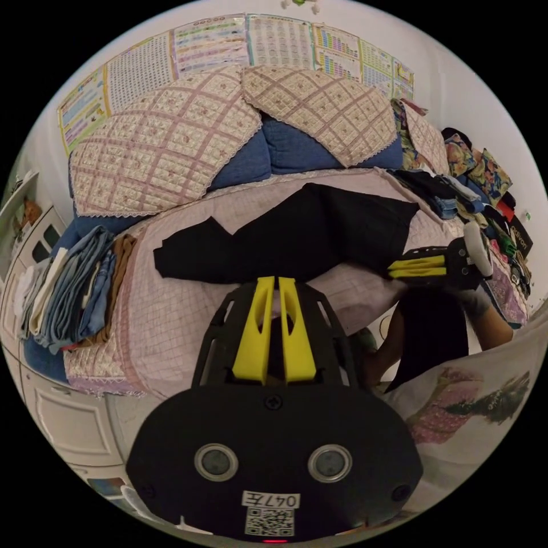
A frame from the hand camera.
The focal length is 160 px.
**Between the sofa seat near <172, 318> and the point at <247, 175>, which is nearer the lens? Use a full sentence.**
In the depth comparison of the point at <247, 175> and the sofa seat near <172, 318>, the closer one is the sofa seat near <172, 318>.

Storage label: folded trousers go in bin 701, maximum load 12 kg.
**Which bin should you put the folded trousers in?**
The folded trousers should go in bin 701.

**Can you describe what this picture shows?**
A black garment is laid out on a blue sofa with patterned covers, with folded clothes at the left, more clothes at the right, and black grippers with yellow tips in front.

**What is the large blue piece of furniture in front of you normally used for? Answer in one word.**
Sitting

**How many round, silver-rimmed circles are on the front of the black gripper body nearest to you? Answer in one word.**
Two

